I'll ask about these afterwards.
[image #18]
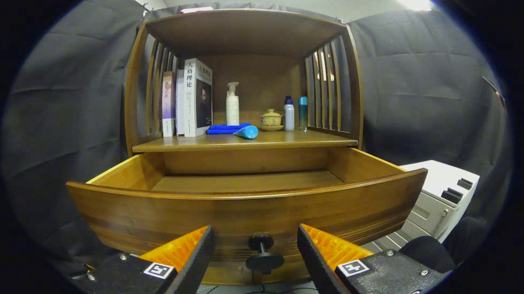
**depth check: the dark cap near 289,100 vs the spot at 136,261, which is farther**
The dark cap near 289,100.

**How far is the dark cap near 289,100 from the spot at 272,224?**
50.8 centimeters.

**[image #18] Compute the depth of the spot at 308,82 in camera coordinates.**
65.1 centimeters.

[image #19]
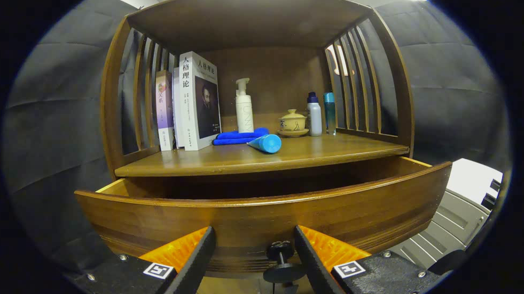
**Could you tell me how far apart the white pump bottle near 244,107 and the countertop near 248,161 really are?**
25.7 centimeters.

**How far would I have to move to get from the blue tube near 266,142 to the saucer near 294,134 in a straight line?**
19.2 centimeters.

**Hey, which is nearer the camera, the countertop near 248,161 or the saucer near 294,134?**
The countertop.

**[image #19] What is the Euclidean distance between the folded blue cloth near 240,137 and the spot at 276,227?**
31.7 centimeters.

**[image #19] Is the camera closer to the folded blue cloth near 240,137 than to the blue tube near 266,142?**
No.

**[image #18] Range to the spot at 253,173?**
48.8 centimeters.

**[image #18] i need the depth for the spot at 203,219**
14.3 centimeters.

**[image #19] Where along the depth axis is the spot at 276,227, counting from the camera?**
13.3 centimeters.

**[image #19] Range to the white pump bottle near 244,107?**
45.4 centimeters.

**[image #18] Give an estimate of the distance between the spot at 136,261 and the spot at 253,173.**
43.4 centimeters.

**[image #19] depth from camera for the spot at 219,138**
42.6 centimeters.

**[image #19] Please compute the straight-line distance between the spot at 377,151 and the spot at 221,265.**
29.1 centimeters.

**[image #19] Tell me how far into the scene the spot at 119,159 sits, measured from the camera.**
23.2 centimeters.

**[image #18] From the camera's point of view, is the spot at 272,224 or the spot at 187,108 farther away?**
The spot at 187,108.

